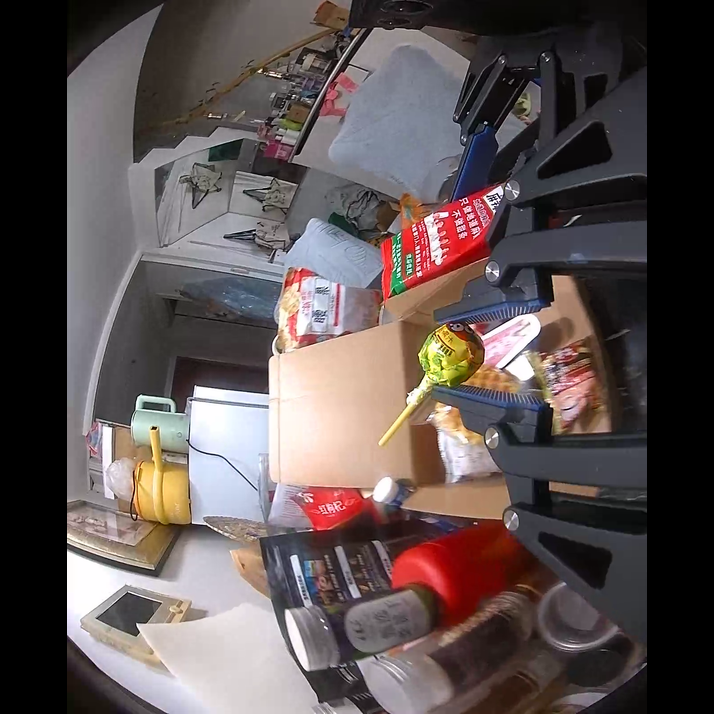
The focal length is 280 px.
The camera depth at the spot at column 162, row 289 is 189 centimetres.
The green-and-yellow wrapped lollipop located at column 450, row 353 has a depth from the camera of 10 centimetres.
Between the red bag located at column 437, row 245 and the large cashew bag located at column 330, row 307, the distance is 39 centimetres.
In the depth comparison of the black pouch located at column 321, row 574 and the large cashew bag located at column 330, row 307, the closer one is the black pouch.
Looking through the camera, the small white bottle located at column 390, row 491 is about 29 centimetres away.
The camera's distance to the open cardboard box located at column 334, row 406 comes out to 40 centimetres.
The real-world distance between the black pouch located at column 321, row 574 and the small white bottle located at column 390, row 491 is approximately 13 centimetres.
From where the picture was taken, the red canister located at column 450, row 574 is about 17 centimetres away.
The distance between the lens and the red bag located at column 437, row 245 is 14 centimetres.
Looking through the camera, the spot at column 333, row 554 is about 26 centimetres away.
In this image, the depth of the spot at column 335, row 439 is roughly 38 centimetres.
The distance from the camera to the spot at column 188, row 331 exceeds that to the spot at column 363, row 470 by 252 centimetres.
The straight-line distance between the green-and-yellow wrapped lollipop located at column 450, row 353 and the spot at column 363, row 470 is 29 centimetres.
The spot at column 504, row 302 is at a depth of 8 centimetres.
